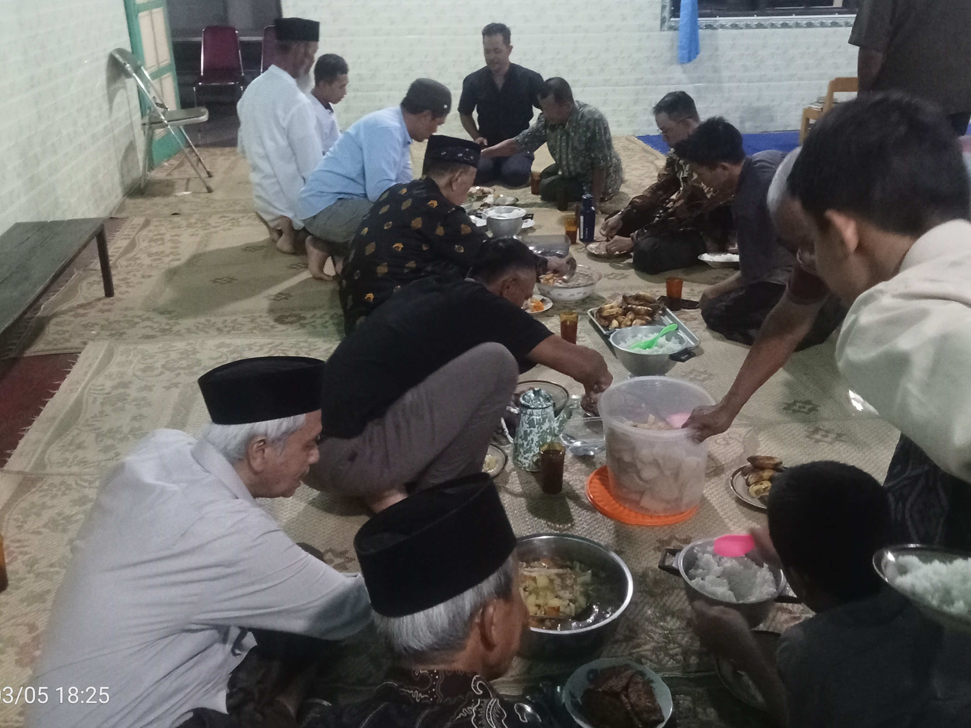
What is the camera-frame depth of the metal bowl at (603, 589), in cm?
195.5
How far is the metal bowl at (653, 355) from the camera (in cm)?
313.6
